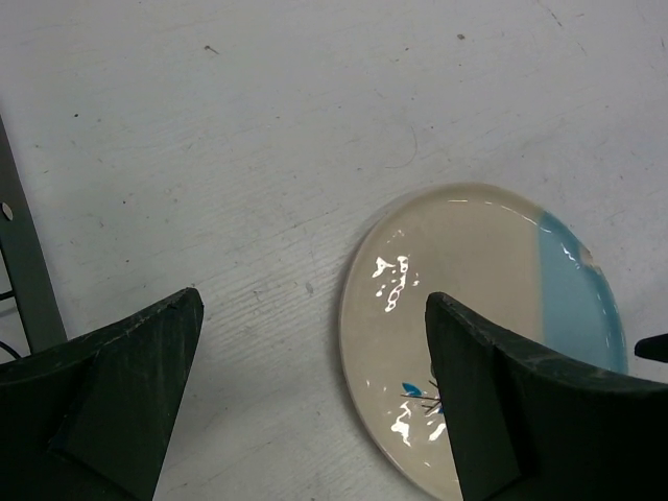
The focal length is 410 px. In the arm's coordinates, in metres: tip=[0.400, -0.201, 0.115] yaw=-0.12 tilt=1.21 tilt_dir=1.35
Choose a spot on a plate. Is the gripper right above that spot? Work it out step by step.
Plate: pixel (474, 242)
Going straight down, the gripper lands at: (273, 332)
Offset right in the image ~ 0.141 m
Offset up in the image ~ 0.068 m
Image right, in the arm's axes = (cos(yaw), sin(yaw)) = (cos(-0.12), sin(-0.12)) = (0.993, -0.120)
Image up, in the arm's axes = (-sin(yaw), cos(yaw)) = (0.120, 0.993)
Move = offset right * image right + offset up * image up = 0.141 * (0.993, -0.120) + 0.068 * (0.120, 0.993) = (0.148, 0.051) m
Goal = tip + move = (0.400, -0.201) + (0.148, 0.051) = (0.548, -0.150) m
Length of the move = sqrt(0.148**2 + 0.051**2) = 0.157 m
Lined up (within 0.02 m)? 0.157 >= 0.02, so no
